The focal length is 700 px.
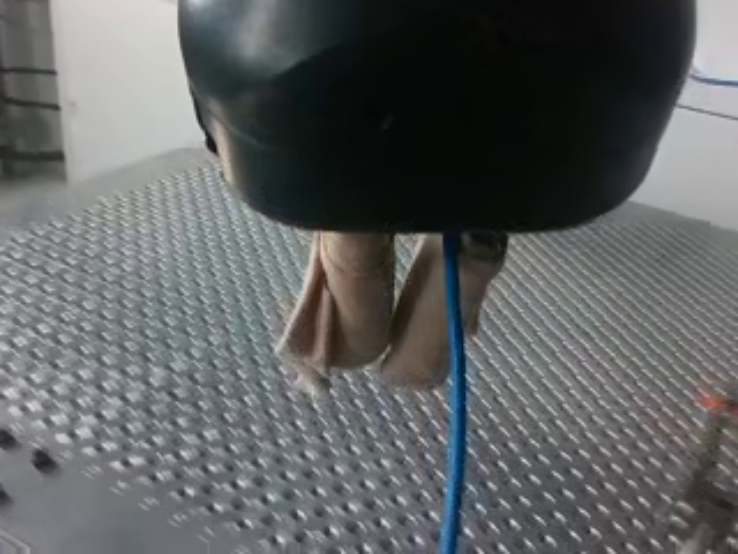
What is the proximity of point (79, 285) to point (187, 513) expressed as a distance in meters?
0.252

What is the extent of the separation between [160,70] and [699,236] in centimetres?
129.7

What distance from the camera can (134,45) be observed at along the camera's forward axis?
5.449 ft

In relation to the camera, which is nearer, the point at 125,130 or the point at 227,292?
the point at 227,292

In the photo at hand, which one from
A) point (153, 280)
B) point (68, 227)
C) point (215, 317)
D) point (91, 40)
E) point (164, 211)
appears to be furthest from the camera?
point (91, 40)

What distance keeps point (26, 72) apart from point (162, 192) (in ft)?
5.830

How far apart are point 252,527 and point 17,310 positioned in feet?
0.862

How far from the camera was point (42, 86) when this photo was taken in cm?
219.6

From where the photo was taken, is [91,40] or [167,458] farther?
[91,40]

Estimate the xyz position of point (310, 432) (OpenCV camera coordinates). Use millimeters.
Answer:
(-36, 95, 425)

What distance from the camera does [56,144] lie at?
2.297 m

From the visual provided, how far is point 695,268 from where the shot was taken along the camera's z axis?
2.288 feet

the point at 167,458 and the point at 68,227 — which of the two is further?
the point at 68,227

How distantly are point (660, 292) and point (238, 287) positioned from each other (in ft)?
1.246

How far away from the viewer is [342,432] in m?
0.429

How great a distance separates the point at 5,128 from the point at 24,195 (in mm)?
238

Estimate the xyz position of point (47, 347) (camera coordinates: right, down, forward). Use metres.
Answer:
(-0.216, 0.047, 0.468)

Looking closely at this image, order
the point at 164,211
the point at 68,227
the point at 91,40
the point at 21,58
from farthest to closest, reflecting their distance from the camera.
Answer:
the point at 21,58
the point at 91,40
the point at 164,211
the point at 68,227

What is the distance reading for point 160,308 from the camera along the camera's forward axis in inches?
20.69

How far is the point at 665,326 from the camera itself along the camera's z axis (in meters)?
0.591

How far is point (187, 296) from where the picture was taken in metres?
0.545

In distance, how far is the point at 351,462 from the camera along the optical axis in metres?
0.407

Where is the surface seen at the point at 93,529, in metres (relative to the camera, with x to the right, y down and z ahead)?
(-0.137, 0.126, 0.344)
